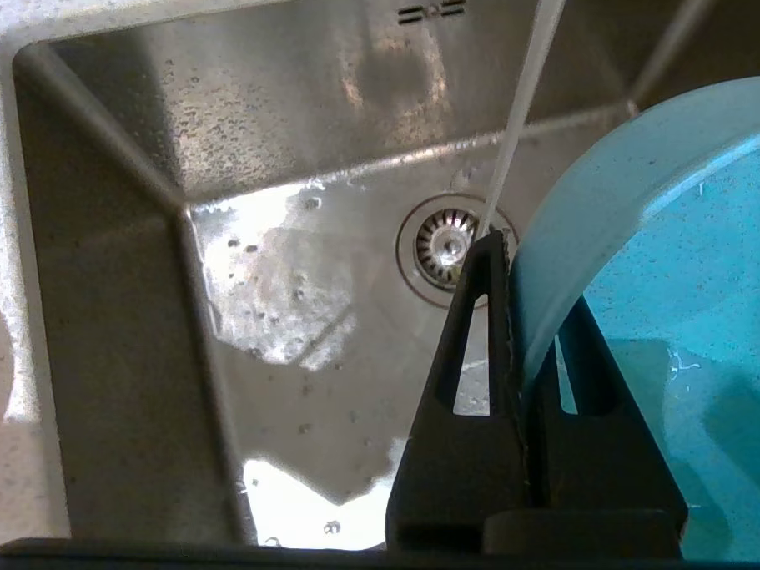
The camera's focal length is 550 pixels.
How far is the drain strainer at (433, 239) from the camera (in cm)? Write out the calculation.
Physical size ≈ 10.0 cm
Edge pixels: (415, 292), (450, 194)
Size in the image = √((450 - 415)² + (292 - 194)²) = 104 px
Distance = focal length × physical size / size in the image = 550 × 10.0 / 104 = 52.9 cm
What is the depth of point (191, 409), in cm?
39.4
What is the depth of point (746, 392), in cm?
16.3
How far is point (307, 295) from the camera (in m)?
0.48
